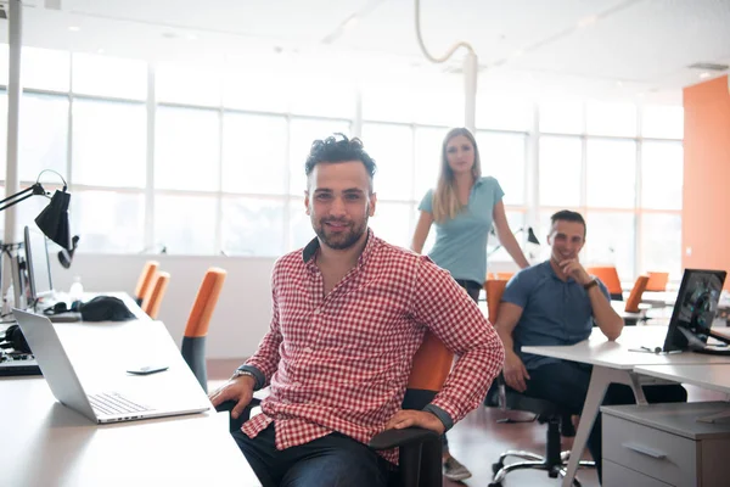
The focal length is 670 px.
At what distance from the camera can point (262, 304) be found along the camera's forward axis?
7.22m

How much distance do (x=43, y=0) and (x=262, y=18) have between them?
6.46 ft

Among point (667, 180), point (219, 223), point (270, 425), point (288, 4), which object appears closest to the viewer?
point (270, 425)

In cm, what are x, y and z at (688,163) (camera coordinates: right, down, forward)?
(435, -107, 909)

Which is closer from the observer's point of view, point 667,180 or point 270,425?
point 270,425

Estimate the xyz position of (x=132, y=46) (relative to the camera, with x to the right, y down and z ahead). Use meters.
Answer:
(-2.61, -2.20, 7.54)

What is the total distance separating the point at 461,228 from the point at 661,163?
895 cm

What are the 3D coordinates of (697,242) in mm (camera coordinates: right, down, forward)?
(4382, -8, 8875)

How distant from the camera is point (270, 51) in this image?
7754mm

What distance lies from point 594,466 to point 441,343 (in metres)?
1.85

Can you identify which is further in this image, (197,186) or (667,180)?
(667,180)

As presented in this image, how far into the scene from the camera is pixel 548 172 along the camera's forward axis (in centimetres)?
1046

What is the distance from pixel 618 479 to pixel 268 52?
6.63 m

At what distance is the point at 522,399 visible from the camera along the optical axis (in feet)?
9.01

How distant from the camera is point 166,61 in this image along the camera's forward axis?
26.9 feet

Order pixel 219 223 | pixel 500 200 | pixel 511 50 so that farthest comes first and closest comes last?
1. pixel 219 223
2. pixel 511 50
3. pixel 500 200

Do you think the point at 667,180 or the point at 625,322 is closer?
the point at 625,322

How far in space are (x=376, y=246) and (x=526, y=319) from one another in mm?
1335

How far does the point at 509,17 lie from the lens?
21.4ft

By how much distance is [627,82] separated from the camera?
28.8 feet

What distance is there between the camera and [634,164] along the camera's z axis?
10875mm

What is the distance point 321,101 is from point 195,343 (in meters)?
6.99

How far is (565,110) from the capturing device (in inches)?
417
